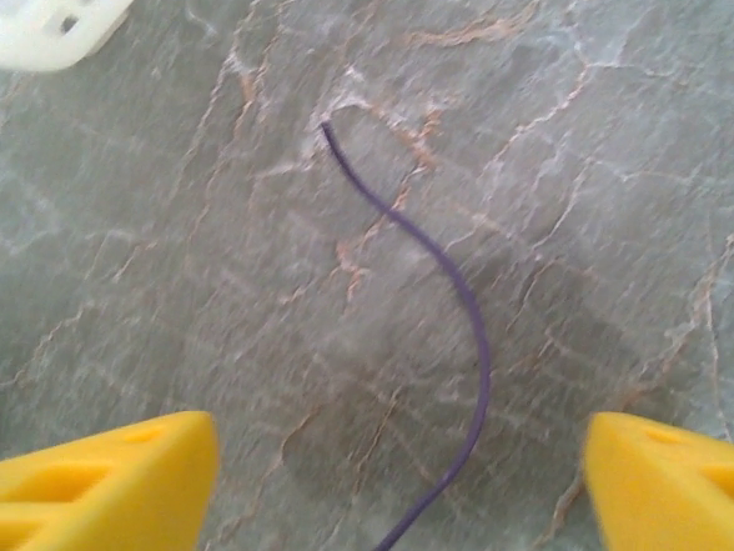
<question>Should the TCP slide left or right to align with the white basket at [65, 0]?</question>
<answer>left</answer>
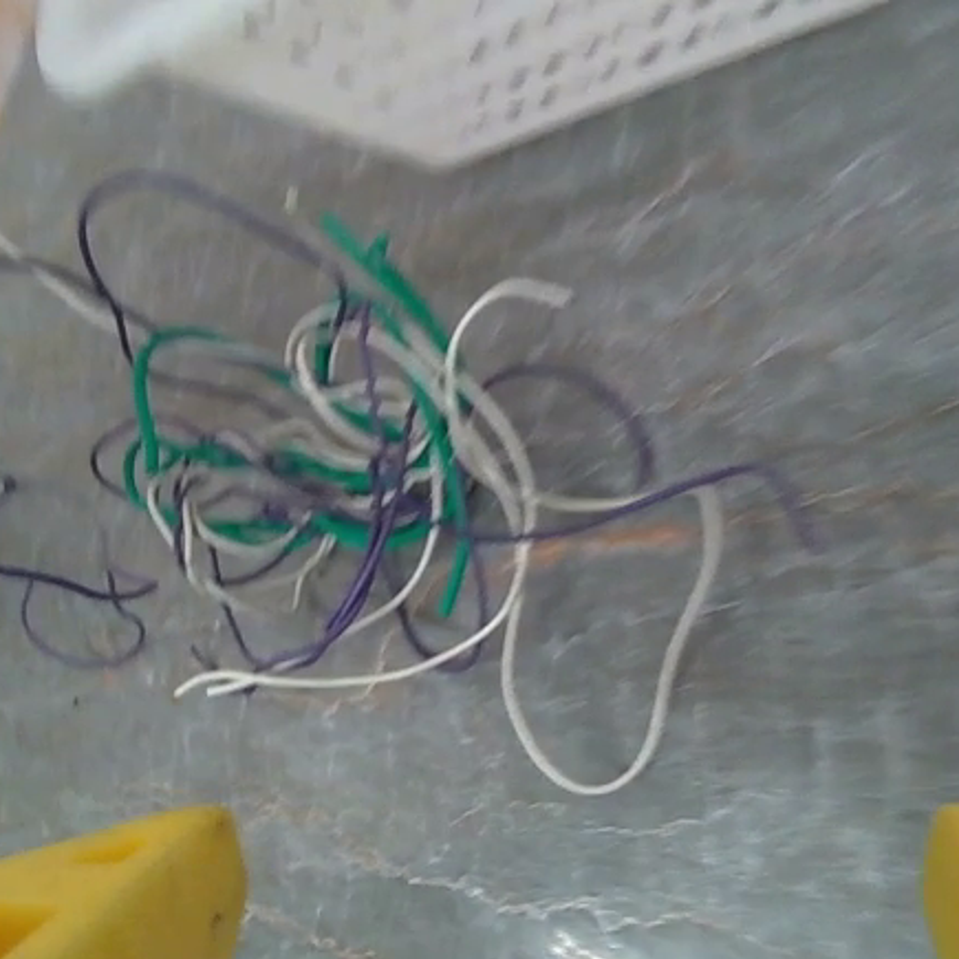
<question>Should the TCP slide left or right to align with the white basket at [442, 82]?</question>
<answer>left</answer>
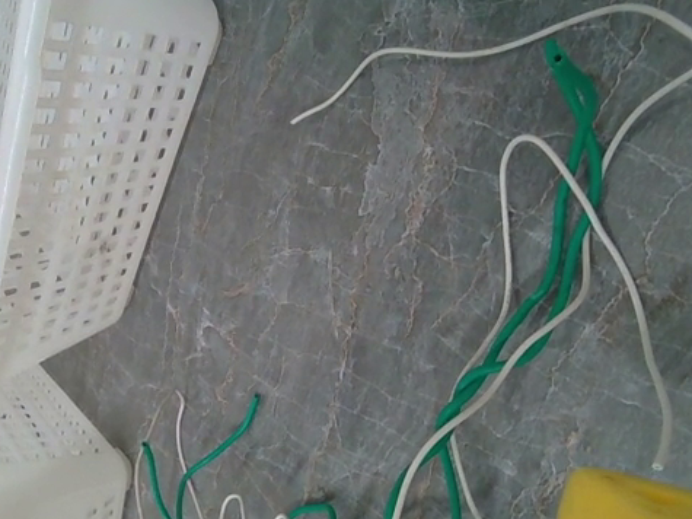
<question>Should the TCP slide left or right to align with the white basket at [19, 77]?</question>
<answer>left</answer>
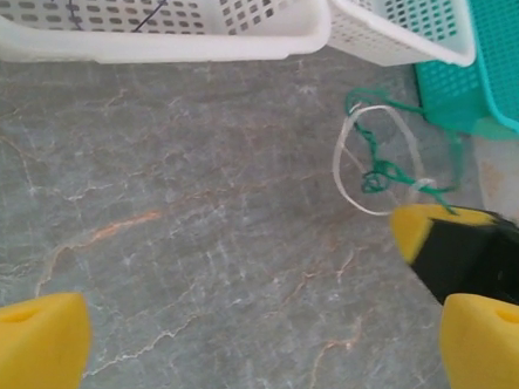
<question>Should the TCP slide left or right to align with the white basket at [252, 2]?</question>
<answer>left</answer>
